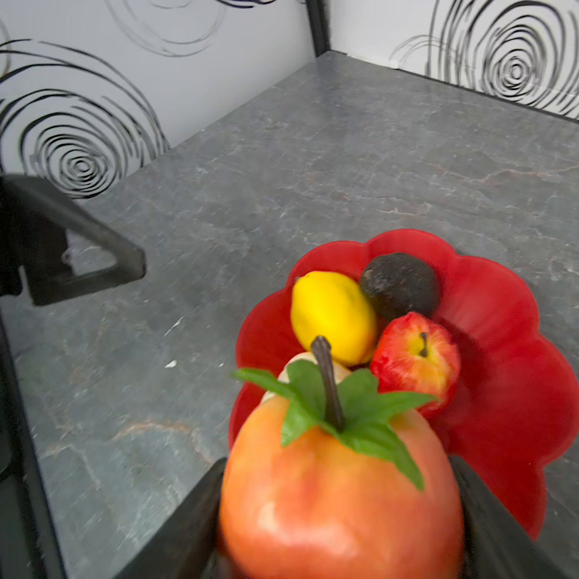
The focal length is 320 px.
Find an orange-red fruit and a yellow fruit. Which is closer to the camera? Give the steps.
Orange-red fruit: at (323, 513), depth: about 6.3 cm
Yellow fruit: at (333, 310), depth: about 26.2 cm
Comparison: 6.3 < 26.2
Closer to the camera: orange-red fruit
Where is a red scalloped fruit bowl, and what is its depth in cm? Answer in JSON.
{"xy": [509, 419], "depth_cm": 24.0}
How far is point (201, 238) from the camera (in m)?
0.44
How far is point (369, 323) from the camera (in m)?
0.27
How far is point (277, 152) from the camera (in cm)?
51.9
